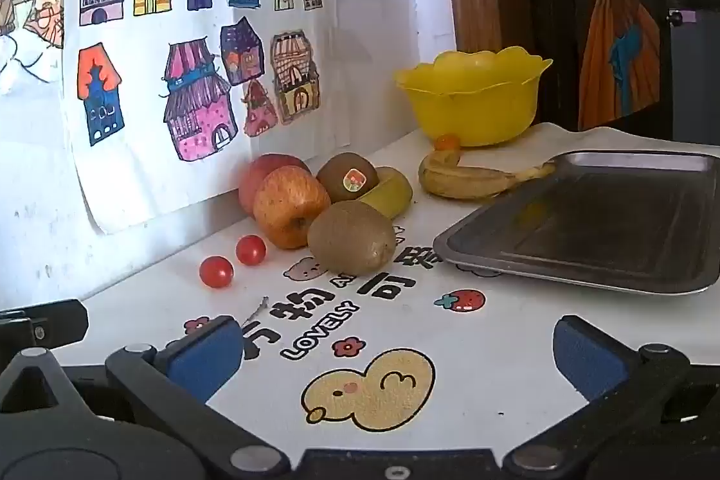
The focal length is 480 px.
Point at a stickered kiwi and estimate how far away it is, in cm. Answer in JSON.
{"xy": [347, 177], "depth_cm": 44.4}
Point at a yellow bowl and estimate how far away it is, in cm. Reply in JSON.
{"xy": [472, 103], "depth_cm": 58.5}
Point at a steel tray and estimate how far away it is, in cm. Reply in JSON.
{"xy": [591, 225], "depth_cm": 37.0}
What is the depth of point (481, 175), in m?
0.44
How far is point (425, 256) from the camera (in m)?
0.36
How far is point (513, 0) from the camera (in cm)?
76.2
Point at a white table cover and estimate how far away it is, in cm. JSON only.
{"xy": [392, 340], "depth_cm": 26.8}
